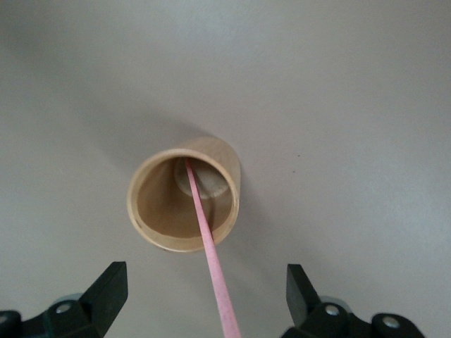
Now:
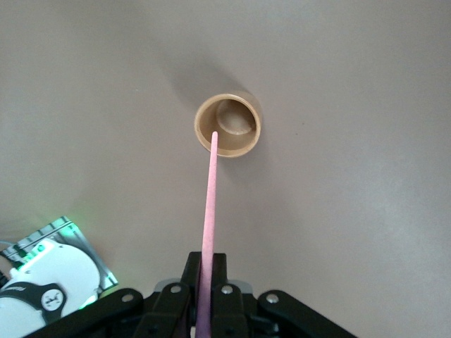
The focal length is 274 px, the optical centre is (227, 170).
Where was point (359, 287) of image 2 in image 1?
out of view
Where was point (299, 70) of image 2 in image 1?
[272, 87]
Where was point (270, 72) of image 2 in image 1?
[234, 100]
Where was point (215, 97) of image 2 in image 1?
[149, 159]
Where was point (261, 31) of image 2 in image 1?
[204, 49]
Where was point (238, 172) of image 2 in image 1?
[229, 245]
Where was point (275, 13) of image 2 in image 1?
[217, 21]
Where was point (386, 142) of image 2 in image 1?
[422, 151]
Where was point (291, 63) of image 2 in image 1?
[258, 79]
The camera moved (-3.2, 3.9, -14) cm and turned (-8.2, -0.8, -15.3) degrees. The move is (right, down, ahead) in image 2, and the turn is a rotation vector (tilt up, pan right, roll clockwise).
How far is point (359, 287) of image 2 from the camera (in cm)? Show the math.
Match in image 1: out of view, so can't triangulate
Estimated depth ≈ 53.0 cm
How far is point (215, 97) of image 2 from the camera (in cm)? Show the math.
Match in image 1: (149, 159)
Lens distortion: small
With the camera's turn undone = (149, 159) rotated by (8.2, 0.8, 15.3) degrees = (162, 100)
Shift in x = 162 - 215 = -53 px
Pixels from centre = 162 - 227 = -65 px
Depth = (focal length * move right - pixels from centre * move ahead) / shift = (274 * (-3.2) - (-65) * (-14)) / (-53) = (-876.8 - 910) / (-53) = -1786.8 / (-53) = 33.7 cm
